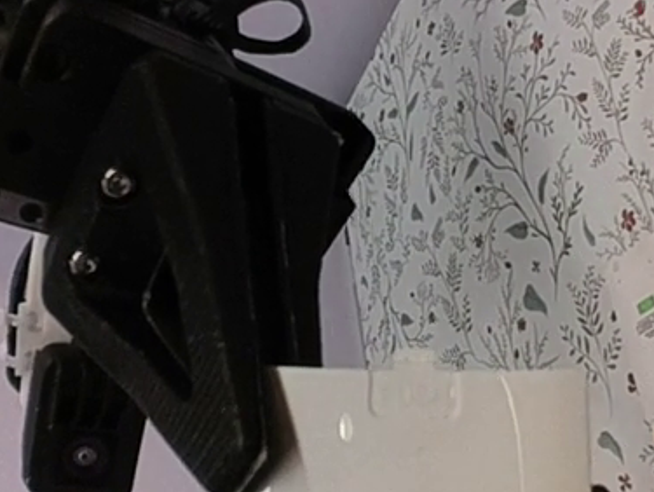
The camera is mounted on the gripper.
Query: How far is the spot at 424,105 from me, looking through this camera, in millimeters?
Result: 632 millimeters.
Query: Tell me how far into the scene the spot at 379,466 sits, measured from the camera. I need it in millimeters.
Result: 83 millimeters.
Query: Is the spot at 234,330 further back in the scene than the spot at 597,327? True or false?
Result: False.
